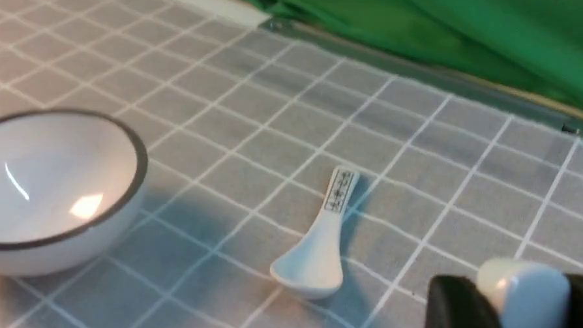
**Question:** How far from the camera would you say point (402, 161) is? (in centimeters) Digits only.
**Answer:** 41.3

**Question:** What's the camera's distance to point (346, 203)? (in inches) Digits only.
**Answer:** 14.7

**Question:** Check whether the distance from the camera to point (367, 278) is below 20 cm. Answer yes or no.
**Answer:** No

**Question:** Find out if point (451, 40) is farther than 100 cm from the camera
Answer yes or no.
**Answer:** No

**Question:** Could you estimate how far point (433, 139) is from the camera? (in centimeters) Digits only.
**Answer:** 43.4

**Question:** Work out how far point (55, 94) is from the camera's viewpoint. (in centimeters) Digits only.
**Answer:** 45.3

